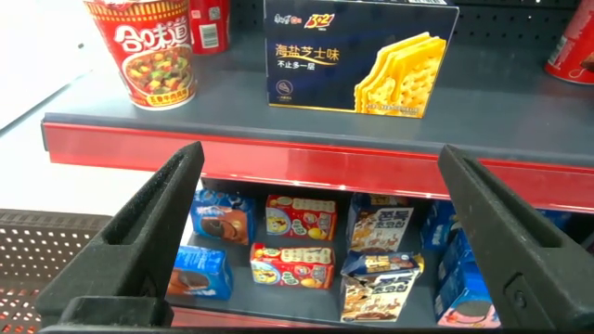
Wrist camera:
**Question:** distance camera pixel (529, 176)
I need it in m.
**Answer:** 0.289 metres

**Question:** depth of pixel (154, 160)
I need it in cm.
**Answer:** 33.4 centimetres

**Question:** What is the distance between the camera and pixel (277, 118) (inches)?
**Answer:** 12.6 inches

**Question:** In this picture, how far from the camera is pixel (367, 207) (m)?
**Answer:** 0.557 metres

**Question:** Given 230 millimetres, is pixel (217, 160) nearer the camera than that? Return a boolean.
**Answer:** false

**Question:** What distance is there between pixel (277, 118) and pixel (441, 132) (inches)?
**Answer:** 6.6 inches

